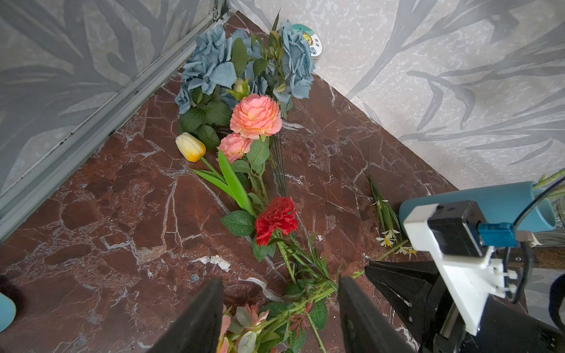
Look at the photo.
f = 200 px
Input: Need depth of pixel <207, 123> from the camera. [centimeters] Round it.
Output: 33 cm
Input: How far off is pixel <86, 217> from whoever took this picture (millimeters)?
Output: 250 mm
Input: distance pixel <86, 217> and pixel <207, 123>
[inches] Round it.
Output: 8 in
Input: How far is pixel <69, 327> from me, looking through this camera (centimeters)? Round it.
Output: 22 cm
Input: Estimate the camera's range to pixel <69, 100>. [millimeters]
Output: 282 mm
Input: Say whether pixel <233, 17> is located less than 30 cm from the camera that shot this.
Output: No
